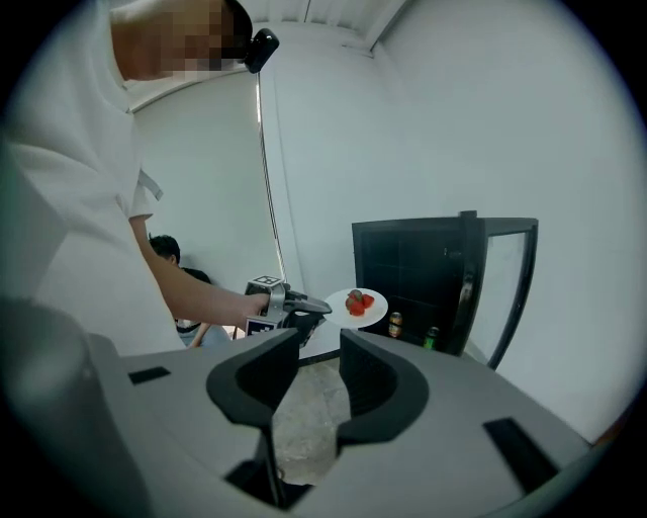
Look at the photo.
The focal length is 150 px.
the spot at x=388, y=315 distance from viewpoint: 72.8cm.
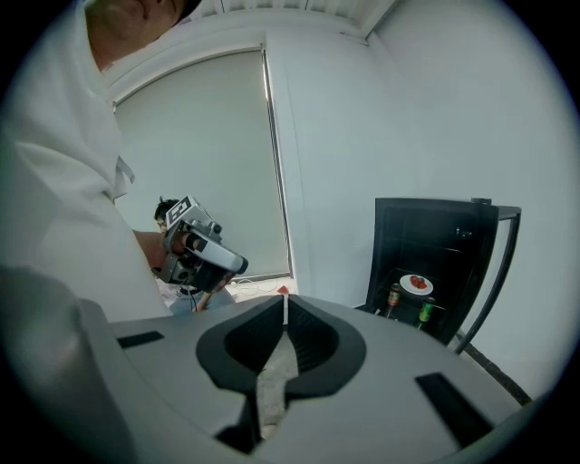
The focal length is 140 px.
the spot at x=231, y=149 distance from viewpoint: 85.7cm.
